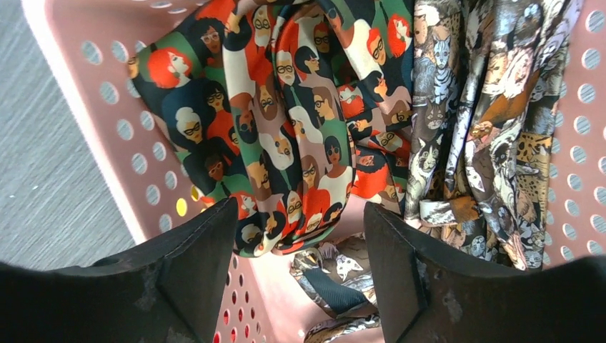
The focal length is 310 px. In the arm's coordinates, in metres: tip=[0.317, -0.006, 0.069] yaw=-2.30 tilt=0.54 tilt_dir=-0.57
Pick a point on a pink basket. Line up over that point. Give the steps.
Pink basket: pixel (91, 32)
Going straight down, the gripper lands at: (298, 206)
Error right in the image: about -0.074 m
Error up in the image: about 0.077 m
Image right, in the arm's axes = (cos(yaw), sin(yaw)) = (cos(-2.30), sin(-2.30)) = (-0.666, -0.746)
Image up, in the arm's axes = (-sin(yaw), cos(yaw)) = (0.746, -0.666)
Move = error right * image right + error up * image up = -0.074 * (-0.666, -0.746) + 0.077 * (0.746, -0.666) = (0.107, 0.004) m
Target = tip + move = (0.317, -0.006) + (0.107, 0.004) = (0.424, -0.002) m
Length of the move = sqrt(0.107^2 + 0.004^2) = 0.107 m
Lined up before moving (within 0.02 m)? 0.107 >= 0.02, so no
